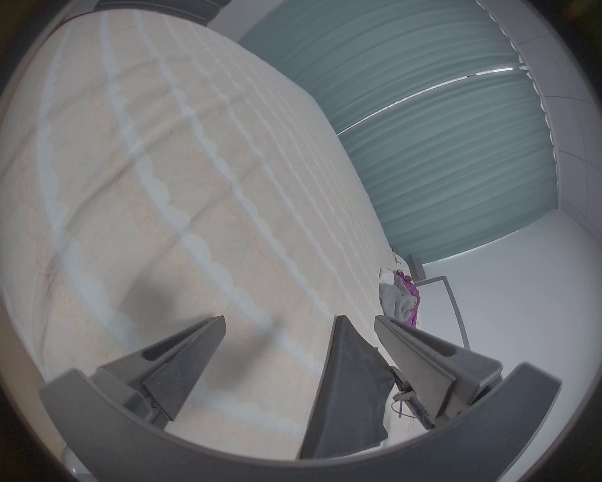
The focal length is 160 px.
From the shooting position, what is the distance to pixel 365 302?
37.6cm

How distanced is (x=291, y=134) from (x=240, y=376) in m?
0.423

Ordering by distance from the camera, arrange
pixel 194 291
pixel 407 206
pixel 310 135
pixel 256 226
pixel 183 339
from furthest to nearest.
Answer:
pixel 407 206 → pixel 310 135 → pixel 256 226 → pixel 194 291 → pixel 183 339

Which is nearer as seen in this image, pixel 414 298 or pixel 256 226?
pixel 256 226

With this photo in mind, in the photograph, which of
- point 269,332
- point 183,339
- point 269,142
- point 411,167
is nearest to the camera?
point 183,339

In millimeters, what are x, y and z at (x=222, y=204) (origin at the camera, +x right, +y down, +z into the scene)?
(-75, -35, 146)

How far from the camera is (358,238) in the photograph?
0.497 m

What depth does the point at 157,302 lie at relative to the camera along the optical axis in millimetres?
80

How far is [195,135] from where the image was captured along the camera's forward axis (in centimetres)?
13.5

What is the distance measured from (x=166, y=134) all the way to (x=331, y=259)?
11.49 inches

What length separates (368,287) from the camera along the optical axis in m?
0.431

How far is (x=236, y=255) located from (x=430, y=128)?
174.8cm

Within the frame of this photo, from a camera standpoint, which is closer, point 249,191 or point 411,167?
point 249,191

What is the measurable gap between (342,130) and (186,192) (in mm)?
1605

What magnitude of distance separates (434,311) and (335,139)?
5.134ft

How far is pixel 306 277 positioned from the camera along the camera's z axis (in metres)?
0.217

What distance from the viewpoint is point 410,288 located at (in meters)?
0.602

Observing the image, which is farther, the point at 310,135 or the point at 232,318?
the point at 310,135

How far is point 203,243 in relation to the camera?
4.72 inches

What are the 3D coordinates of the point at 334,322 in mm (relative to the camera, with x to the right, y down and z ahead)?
(53, 129, 239)

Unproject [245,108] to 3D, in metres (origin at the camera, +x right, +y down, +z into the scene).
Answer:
(-0.094, -0.228, 0.222)

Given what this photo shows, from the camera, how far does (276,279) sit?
173mm

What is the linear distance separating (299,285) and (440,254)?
6.851 feet
